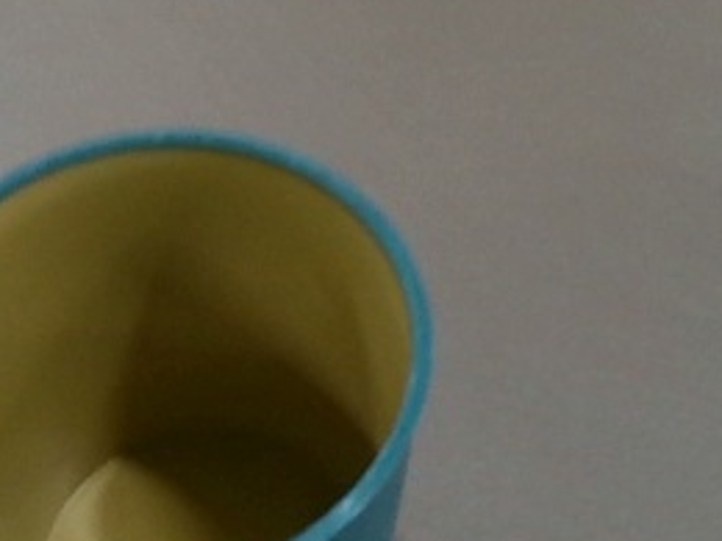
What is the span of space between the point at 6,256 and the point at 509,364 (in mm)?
135

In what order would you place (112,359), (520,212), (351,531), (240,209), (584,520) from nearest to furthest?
(351,531)
(240,209)
(112,359)
(584,520)
(520,212)

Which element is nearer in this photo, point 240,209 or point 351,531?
point 351,531

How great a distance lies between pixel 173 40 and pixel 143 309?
0.158 meters

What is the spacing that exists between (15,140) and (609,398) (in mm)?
182

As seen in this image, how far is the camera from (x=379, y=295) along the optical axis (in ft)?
0.596

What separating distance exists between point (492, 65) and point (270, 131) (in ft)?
0.230

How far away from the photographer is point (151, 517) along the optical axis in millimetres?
237

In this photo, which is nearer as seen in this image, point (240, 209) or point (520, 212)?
point (240, 209)

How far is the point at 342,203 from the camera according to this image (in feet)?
0.575

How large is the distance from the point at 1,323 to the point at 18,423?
0.028 metres

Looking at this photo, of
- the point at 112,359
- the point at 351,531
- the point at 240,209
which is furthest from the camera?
the point at 112,359

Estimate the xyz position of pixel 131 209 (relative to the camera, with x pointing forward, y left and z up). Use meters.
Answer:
(0.187, 0.041, 0.011)

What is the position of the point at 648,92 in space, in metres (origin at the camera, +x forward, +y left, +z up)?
(0.329, -0.080, 0.050)

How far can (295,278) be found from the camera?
199 millimetres

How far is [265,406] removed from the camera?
0.782ft

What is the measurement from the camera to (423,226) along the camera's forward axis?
296 millimetres

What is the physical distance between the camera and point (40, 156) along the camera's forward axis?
312 mm

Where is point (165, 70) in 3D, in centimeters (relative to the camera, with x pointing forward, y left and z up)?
(33.4, 6.1, 6.2)

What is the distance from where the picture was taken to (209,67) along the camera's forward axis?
1.098 ft

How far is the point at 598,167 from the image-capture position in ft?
1.019

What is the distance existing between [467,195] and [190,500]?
11.7 centimetres
